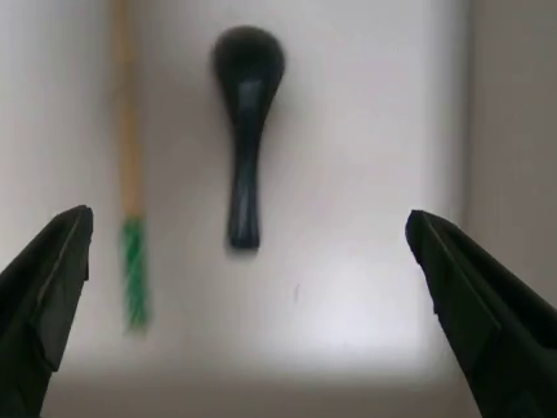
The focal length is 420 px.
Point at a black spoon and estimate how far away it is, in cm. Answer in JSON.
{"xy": [246, 49], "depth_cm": 24.7}
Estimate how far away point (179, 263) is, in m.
0.27
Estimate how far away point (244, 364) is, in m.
0.26
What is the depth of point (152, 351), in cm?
26.4
